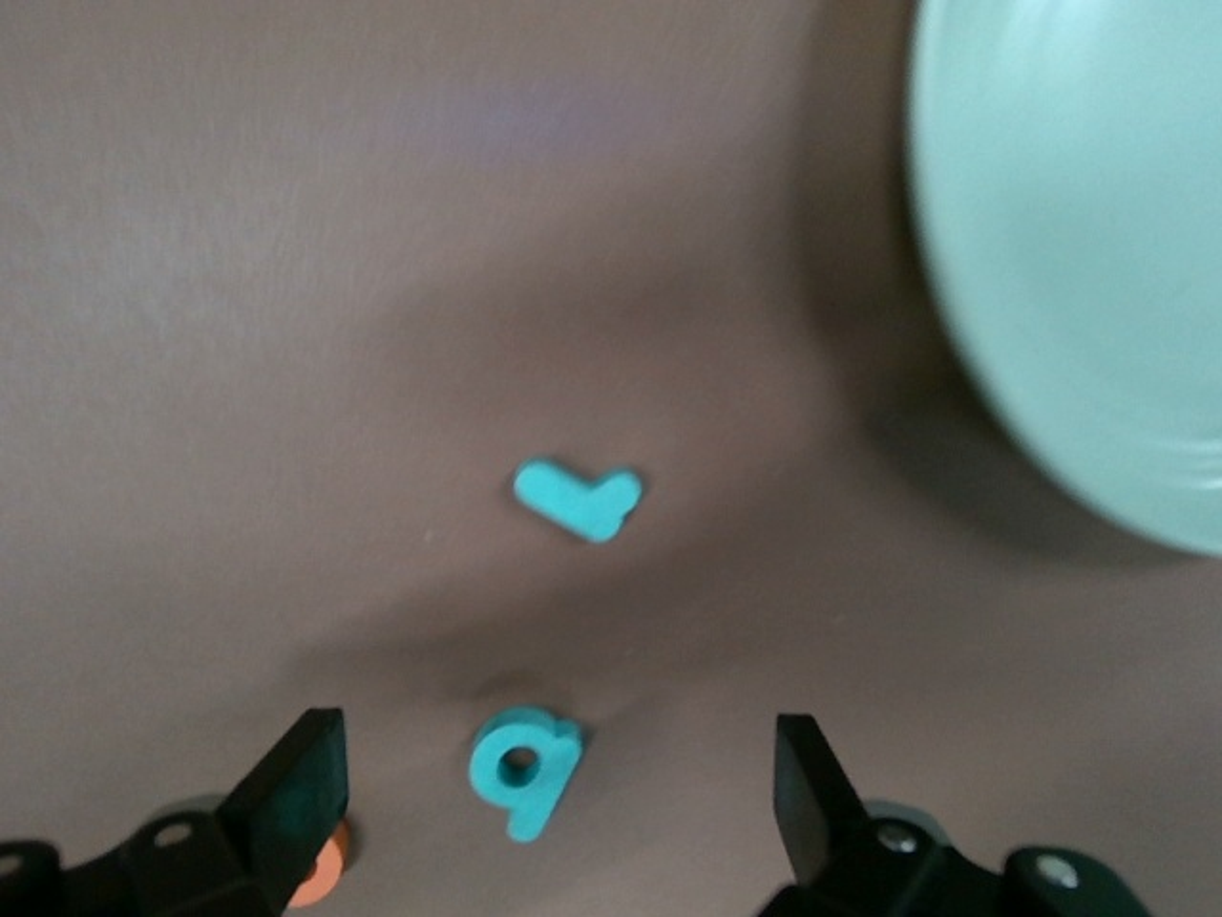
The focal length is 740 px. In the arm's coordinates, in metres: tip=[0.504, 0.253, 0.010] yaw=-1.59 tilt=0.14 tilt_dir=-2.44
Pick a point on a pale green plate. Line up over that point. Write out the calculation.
Pale green plate: at (1066, 115)
Spot straight below the gripper: (564, 687)
Gap right in the image ≈ 0.111 m
Gap up in the image ≈ 0.131 m
Image right, in the arm's axes = (cos(yaw), sin(yaw)) = (cos(-1.59), sin(-1.59)) = (-0.019, -1.000)
Image up, in the arm's axes = (-sin(yaw), cos(yaw)) = (1.000, -0.019)
Move = gap right · image right + gap up · image up = 0.111 · (-0.019, -1.000) + 0.131 · (1.000, -0.019) = (0.129, -0.113) m
Target = tip + move = (0.504, 0.253) + (0.129, -0.113) = (0.633, 0.140) m
Distance to move = √(0.129² + (-0.113)²) = 0.171 m
Lined up before the move (within 0.02 m)? 0.171 ≥ 0.02, so no
